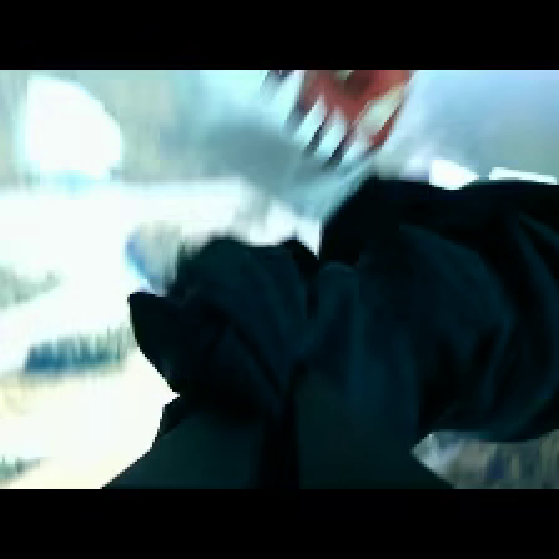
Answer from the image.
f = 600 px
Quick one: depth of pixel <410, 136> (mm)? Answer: About 548 millimeters.
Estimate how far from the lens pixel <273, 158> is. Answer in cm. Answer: About 48.8 centimeters.
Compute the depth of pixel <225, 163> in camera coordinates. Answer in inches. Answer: About 18.7 inches.
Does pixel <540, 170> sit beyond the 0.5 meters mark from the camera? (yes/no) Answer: Yes.
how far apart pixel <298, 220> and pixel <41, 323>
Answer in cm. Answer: About 22.2 centimeters.
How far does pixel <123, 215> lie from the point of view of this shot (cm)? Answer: About 43.6 centimeters.
